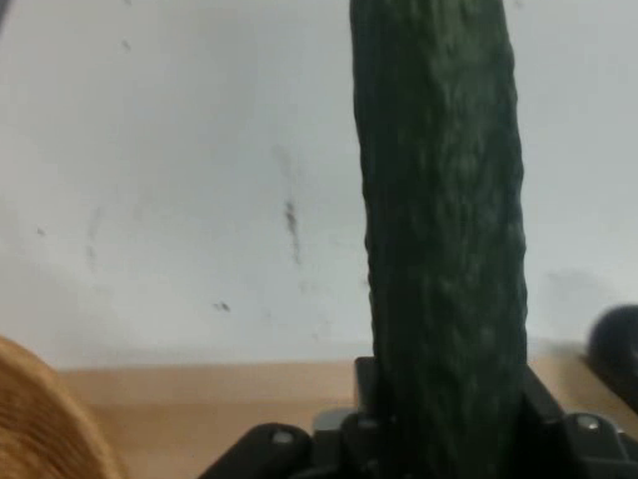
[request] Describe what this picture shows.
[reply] A black gripper holds a dark green cucumber upright in front of a scuffed white wall, with part of a woven basket at the lower left and a dark rounded object at the right edge.
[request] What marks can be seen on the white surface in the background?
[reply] Dark smudges and scuffs
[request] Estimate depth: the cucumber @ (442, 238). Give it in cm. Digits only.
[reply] 13.5
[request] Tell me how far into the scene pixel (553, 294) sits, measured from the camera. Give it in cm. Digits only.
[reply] 40.2
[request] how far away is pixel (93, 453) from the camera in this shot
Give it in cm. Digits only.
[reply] 30.2
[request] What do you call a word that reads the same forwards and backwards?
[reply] A palindrome
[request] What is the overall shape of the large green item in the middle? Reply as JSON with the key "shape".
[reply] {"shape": "long and cylindrical"}
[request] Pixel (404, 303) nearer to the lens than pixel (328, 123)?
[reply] Yes.
